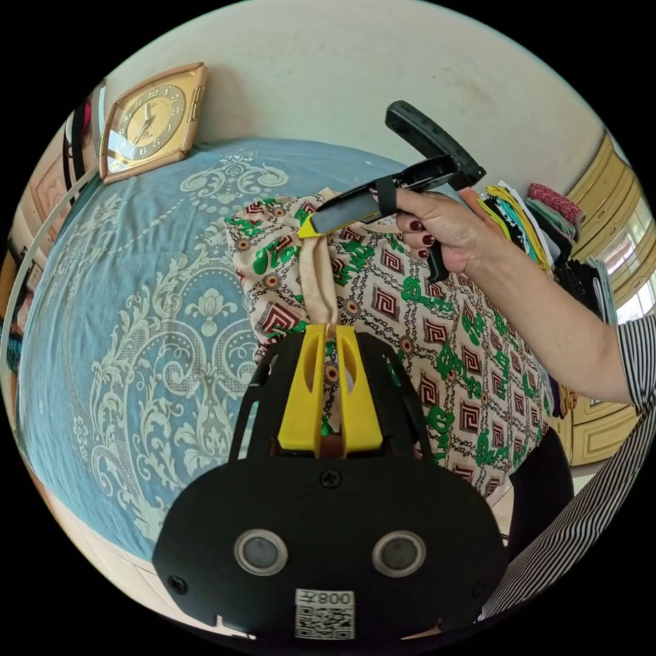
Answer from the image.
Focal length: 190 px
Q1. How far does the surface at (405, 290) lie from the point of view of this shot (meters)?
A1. about 0.272 meters

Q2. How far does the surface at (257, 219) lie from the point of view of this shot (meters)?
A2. about 0.254 meters

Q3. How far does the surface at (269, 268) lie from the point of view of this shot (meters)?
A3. about 0.222 meters

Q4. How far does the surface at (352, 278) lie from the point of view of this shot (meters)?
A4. about 0.257 meters

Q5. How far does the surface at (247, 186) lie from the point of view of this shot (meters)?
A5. about 0.292 meters

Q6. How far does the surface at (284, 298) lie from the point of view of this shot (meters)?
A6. about 0.210 meters

